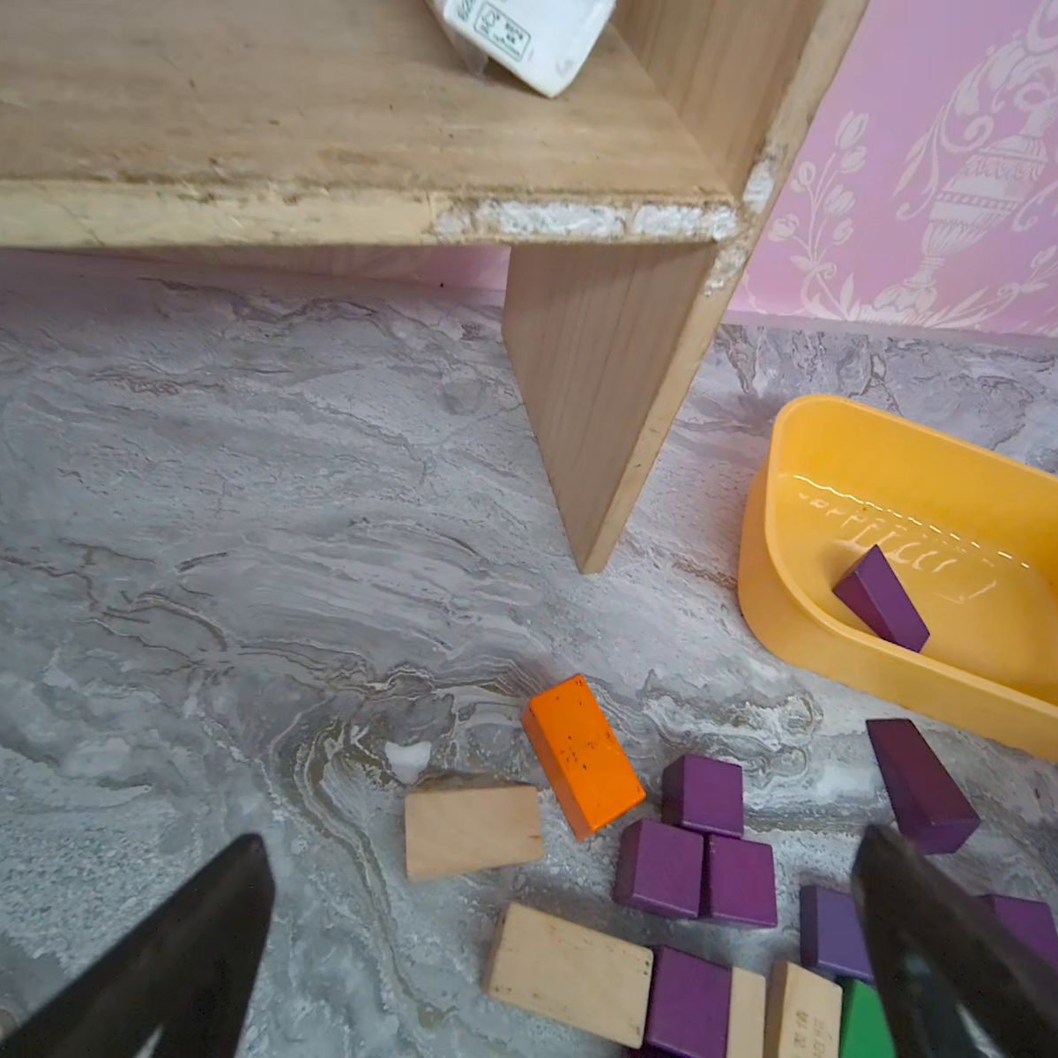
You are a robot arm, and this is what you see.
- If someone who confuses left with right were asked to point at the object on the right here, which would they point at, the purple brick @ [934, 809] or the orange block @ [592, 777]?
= the orange block
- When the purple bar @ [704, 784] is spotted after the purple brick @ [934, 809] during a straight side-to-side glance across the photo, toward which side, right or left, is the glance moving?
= left
